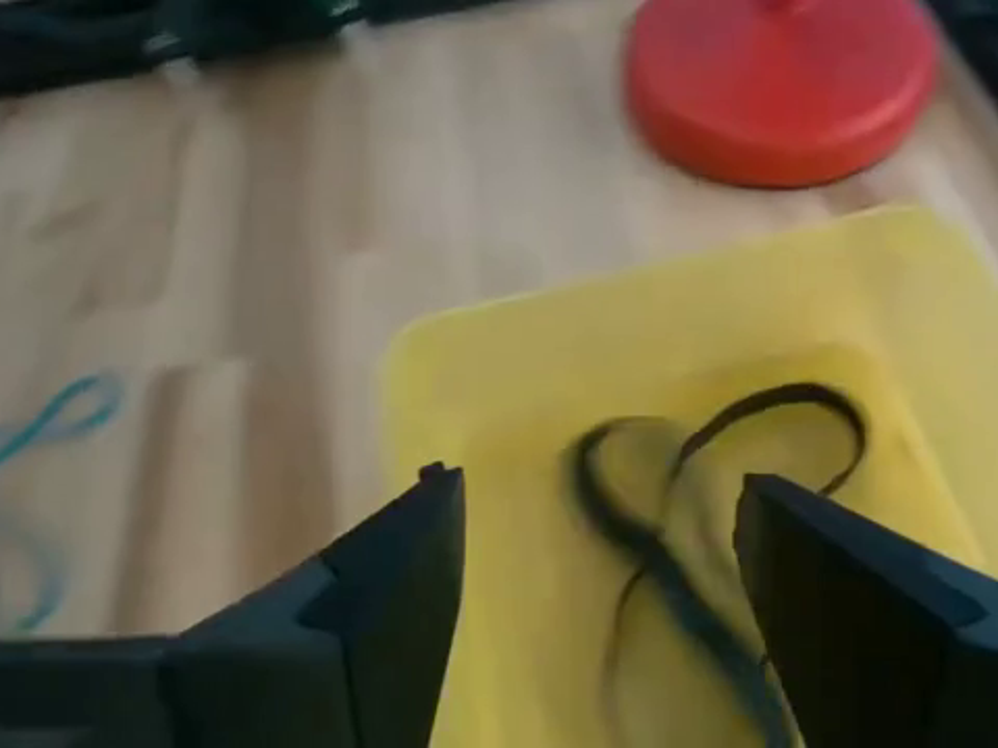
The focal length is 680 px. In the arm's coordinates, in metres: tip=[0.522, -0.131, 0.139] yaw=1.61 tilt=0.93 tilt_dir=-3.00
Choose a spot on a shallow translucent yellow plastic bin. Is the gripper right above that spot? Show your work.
Shallow translucent yellow plastic bin: at (857, 304)
Spot straight below the gripper: (630, 648)
Error right in the image ~ 0.097 m
Error up in the image ~ 0.125 m
Image right, in the arm's axes = (cos(yaw), sin(yaw)) = (cos(1.61), sin(1.61)) = (-0.039, 0.999)
Image up, in the arm's axes = (-sin(yaw), cos(yaw)) = (-0.999, -0.039)
Move = error right * image right + error up * image up = 0.097 * (-0.039, 0.999) + 0.125 * (-0.999, -0.039) = (-0.129, 0.092) m
Target = tip + move = (0.522, -0.131) + (-0.129, 0.092) = (0.393, -0.039) m
Distance to move = sqrt((-0.129)**2 + 0.092**2) = 0.158 m
Lined up (within 0.02 m)? 0.158 >= 0.02, so no
